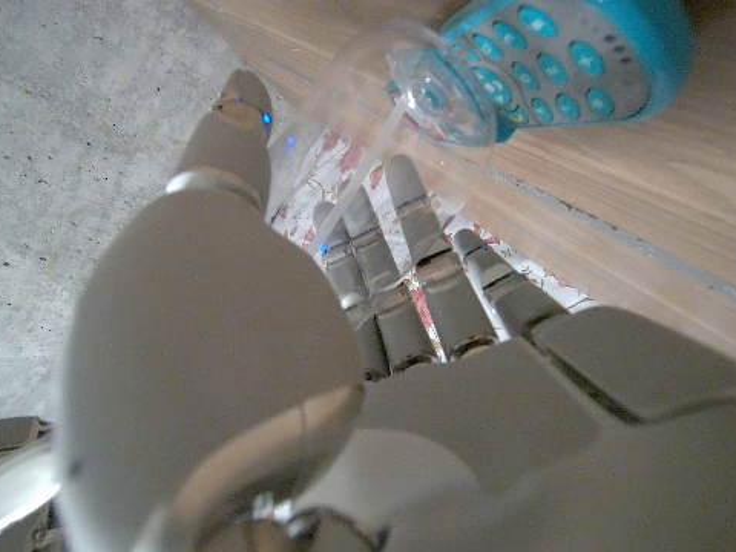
the teal toy phone located at (558, 62) distance from lens: 10.4 centimetres
the spot at (121, 108) distance from lens: 63.4 centimetres
the spot at (9, 200) distance from lens: 59.7 centimetres
the spot at (54, 255) distance from lens: 68.8 centimetres
the spot at (48, 324) distance from lens: 75.0 centimetres
the spot at (575, 256) distance from lens: 34.8 centimetres
3D distance between the spot at (48, 324) and the teal toy phone located at (558, 62): 104.0 centimetres
